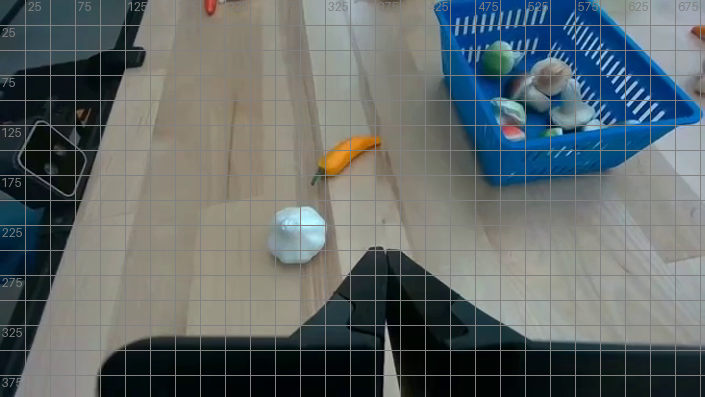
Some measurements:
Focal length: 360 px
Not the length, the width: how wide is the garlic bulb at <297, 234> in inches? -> Approximately 1.3 inches.
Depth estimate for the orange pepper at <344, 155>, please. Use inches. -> Approximately 10.0 inches.
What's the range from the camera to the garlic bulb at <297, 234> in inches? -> Approximately 8.2 inches.
